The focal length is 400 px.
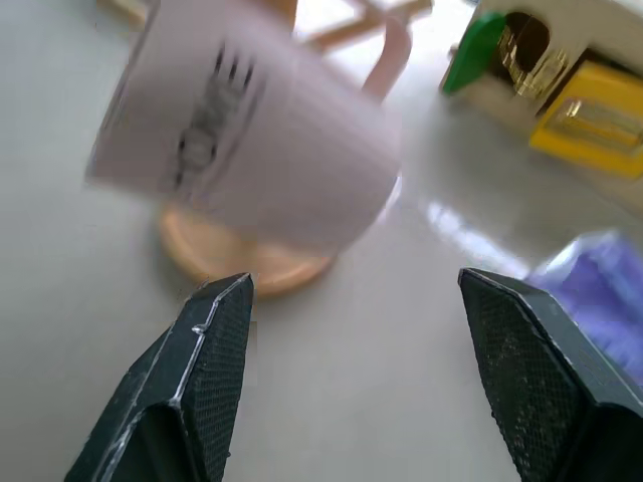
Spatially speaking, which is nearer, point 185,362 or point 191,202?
point 185,362

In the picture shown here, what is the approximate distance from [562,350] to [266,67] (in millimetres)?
116

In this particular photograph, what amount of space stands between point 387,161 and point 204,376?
0.411ft

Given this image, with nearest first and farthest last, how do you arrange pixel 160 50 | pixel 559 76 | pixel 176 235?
pixel 160 50
pixel 176 235
pixel 559 76

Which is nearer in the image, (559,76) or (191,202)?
(191,202)

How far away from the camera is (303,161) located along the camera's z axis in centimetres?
14.7

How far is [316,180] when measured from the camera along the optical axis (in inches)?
6.03

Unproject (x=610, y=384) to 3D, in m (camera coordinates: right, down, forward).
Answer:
(0.043, 0.021, 0.057)

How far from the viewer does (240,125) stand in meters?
0.13

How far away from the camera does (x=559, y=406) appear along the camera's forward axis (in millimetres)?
61

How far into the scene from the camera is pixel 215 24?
12.4 centimetres

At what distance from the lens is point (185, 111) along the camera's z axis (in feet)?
0.41

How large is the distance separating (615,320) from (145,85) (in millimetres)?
281

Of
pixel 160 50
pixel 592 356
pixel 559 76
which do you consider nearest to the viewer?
pixel 592 356

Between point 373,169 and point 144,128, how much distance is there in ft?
0.29

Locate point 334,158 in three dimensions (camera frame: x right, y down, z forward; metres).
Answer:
(0.007, -0.032, 0.152)

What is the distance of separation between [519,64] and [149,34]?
340 mm

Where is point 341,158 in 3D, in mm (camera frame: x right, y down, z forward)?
(10, -32, 154)

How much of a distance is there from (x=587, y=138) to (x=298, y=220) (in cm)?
29.5

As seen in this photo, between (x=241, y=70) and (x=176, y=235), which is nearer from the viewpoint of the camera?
(x=241, y=70)

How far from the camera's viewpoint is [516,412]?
0.07m

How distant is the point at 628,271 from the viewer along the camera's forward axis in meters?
0.26

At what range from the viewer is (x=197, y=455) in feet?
0.20
